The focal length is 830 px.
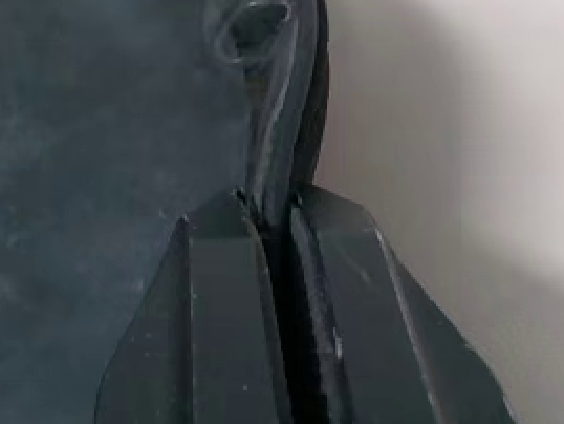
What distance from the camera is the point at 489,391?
2.73 inches

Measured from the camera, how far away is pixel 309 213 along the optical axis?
0.08 m

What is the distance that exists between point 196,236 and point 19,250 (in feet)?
0.15

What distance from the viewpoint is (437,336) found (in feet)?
0.24

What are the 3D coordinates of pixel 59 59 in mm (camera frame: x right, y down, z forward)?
(-35, -24, 127)

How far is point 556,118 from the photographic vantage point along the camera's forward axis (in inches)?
5.01

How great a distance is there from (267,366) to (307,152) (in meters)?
0.03

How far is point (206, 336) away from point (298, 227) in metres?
0.02

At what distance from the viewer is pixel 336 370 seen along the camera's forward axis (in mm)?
69

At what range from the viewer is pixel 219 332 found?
69 mm

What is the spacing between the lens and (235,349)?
2.67 inches

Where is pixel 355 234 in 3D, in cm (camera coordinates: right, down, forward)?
(0.7, 0.2, 8.0)

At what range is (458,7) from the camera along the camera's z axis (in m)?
0.14

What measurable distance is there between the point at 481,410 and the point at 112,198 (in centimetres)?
6.2

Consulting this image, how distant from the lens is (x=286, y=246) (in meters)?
0.08

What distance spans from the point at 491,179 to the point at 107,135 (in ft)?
0.18

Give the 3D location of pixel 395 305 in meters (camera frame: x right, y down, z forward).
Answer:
(0.009, 0.008, 0.073)
